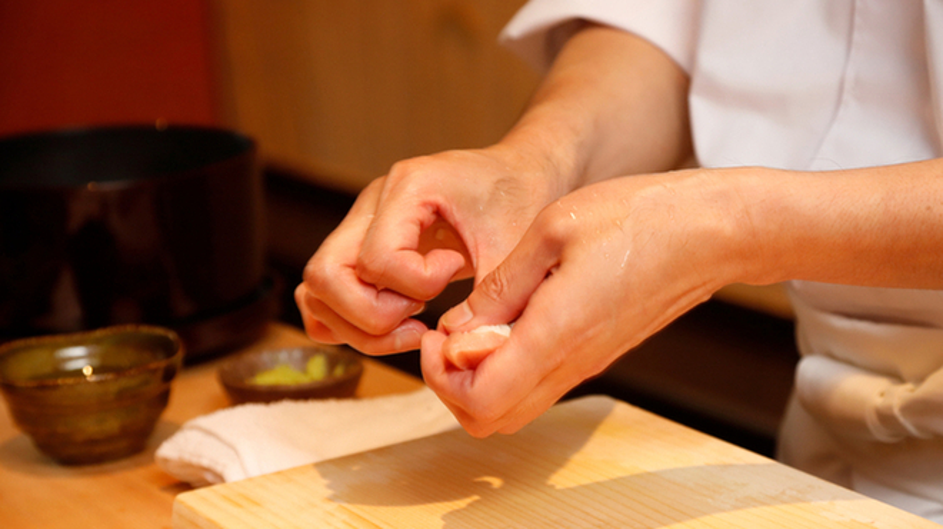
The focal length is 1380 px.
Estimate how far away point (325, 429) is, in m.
0.918
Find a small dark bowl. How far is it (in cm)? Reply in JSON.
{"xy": [299, 361], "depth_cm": 103.3}
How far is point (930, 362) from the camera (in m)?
0.868
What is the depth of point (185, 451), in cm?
87.4
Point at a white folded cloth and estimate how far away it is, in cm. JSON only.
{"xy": [295, 433], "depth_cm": 90.3}
